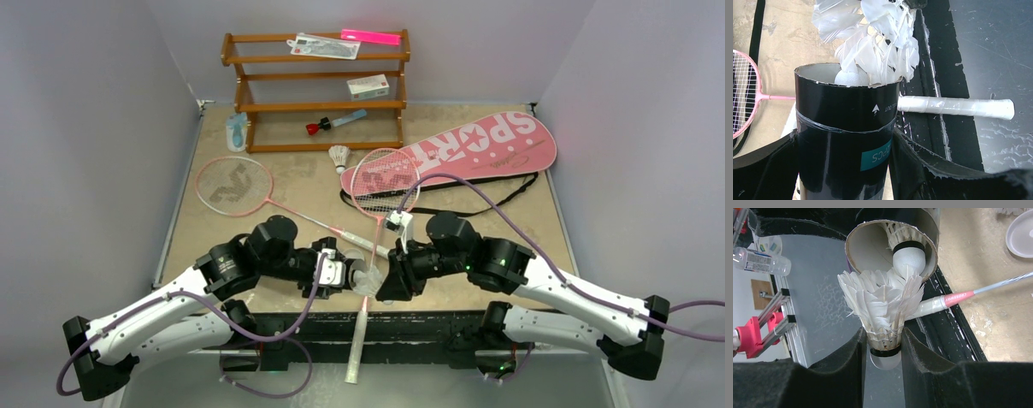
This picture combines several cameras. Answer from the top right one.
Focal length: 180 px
### How far is the fingertip position from the black tube near (x=846, y=121)?
About 59 millimetres.

